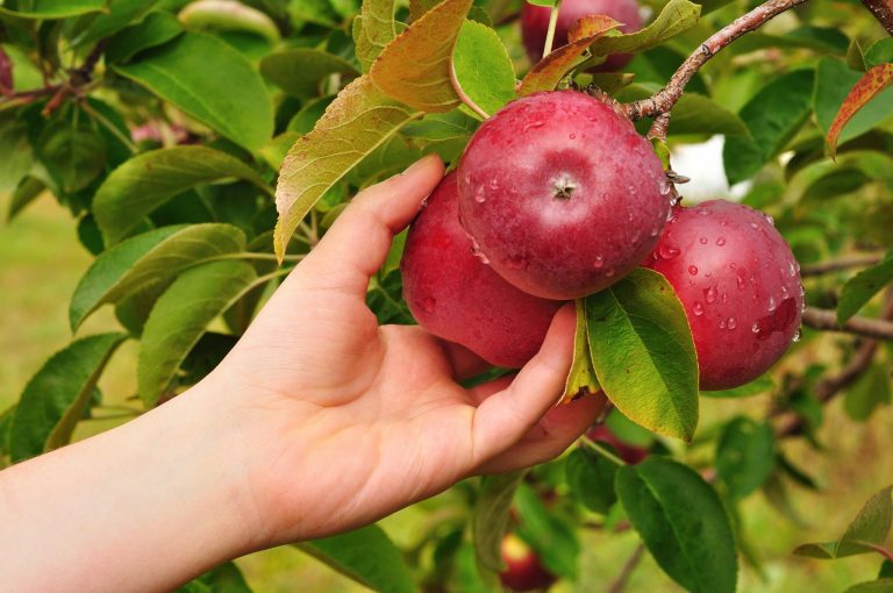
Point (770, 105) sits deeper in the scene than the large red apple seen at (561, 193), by 22.6 cm.
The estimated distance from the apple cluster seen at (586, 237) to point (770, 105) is 26.3 cm.
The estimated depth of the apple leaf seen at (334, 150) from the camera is 53.3 cm.
